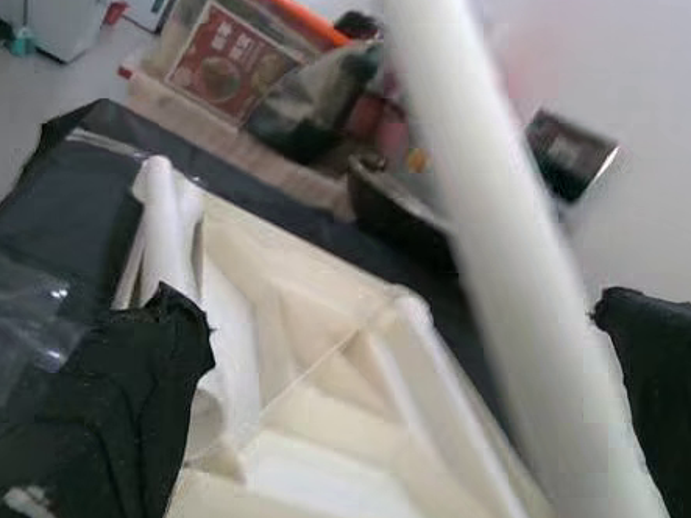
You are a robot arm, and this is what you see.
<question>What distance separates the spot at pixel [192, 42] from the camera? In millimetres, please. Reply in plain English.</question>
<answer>From the look of it, the spot at pixel [192, 42] is 1322 millimeters from the camera.</answer>
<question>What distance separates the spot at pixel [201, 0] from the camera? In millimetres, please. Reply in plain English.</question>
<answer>From the look of it, the spot at pixel [201, 0] is 1300 millimeters from the camera.</answer>
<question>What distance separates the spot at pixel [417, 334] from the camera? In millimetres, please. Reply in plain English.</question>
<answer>From the look of it, the spot at pixel [417, 334] is 705 millimeters from the camera.</answer>
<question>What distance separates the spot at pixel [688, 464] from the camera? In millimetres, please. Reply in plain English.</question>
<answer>From the look of it, the spot at pixel [688, 464] is 79 millimeters from the camera.</answer>
